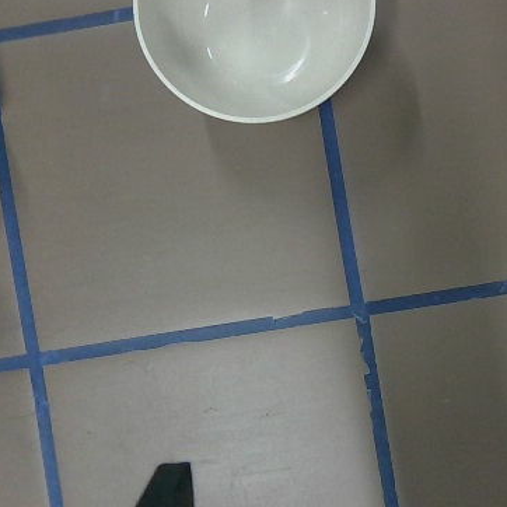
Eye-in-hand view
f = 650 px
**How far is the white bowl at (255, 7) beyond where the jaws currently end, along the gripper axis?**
Around 32.2 cm to go.

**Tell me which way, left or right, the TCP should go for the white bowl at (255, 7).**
Left!

